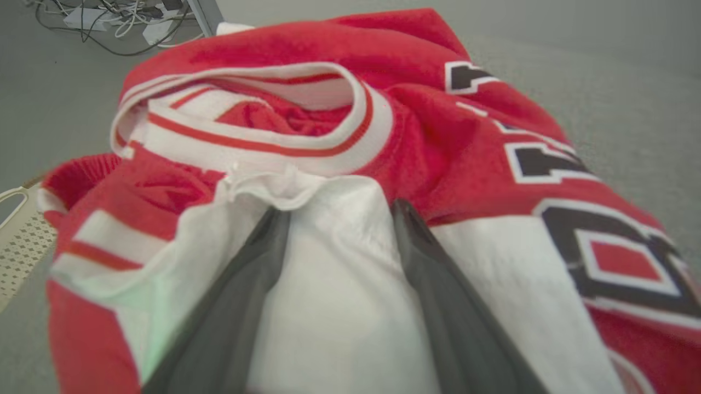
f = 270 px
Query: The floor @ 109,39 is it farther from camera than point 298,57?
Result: yes
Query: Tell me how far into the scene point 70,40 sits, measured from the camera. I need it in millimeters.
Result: around 1059 millimeters
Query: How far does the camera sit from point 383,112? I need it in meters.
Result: around 0.102 meters
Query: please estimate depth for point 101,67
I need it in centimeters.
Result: around 95.1 centimeters
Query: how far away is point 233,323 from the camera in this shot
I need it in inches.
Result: around 2.4 inches
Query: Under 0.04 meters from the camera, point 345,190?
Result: no
